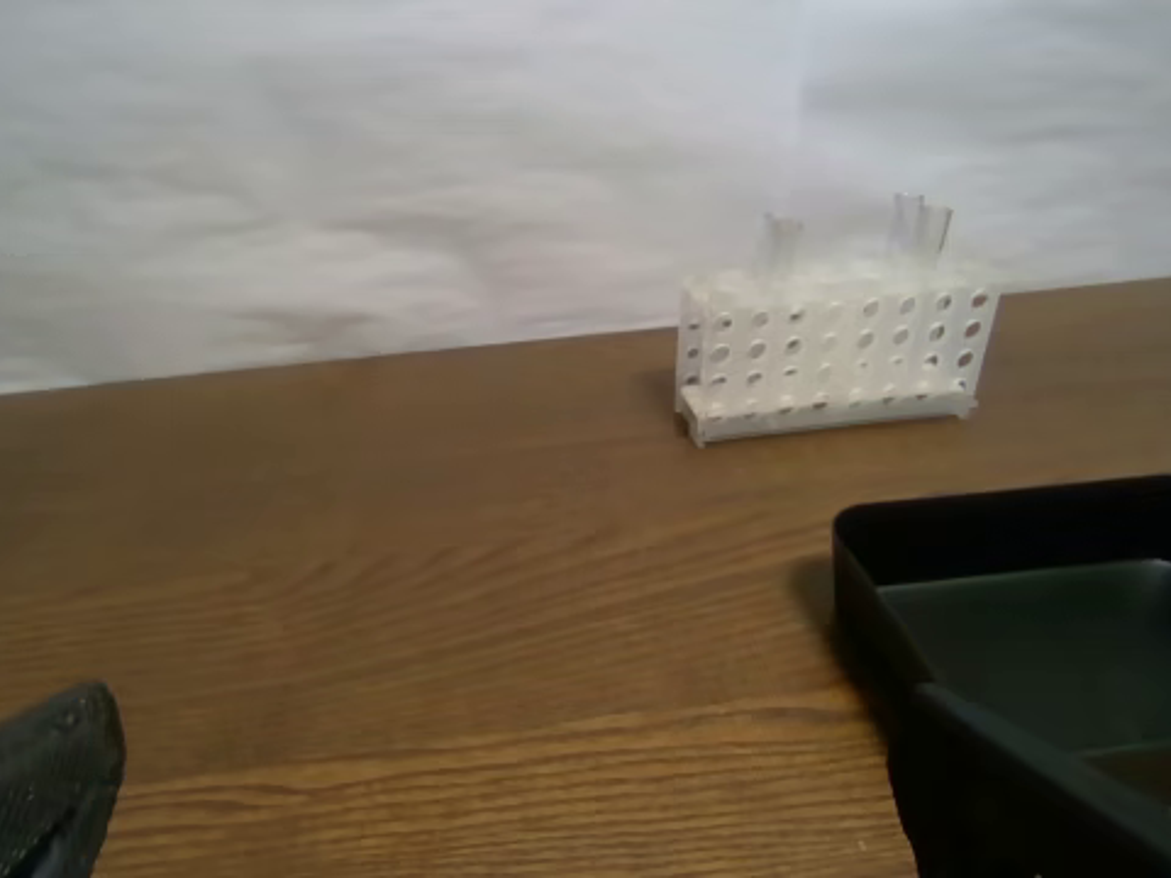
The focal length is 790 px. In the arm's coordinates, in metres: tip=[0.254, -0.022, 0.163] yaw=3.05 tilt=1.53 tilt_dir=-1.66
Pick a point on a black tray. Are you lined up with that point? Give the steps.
Black tray: at (1072, 610)
Spot straight below the gripper: below the picture
Error right in the picture ≈ 0.227 m
Error up in the picture ≈ 0.211 m
Picture right, in the arm's axes = (cos(yaw), sin(yaw)) = (cos(3.05), sin(3.05)) = (-0.996, 0.091)
Picture up, in the arm's axes = (-sin(yaw), cos(yaw)) = (-0.091, -0.996)
Move = error right * picture right + error up * picture up = 0.227 * (-0.996, 0.091) + 0.211 * (-0.091, -0.996) = (-0.245, -0.189) m
Goal = tip + move = (0.254, -0.022) + (-0.245, -0.189) = (0.009, -0.211) m
Length of the move = sqrt((-0.245)^2 + (-0.189)^2) = 0.309 m
Lined up (within 0.02 m)? 0.309 >= 0.02, so no
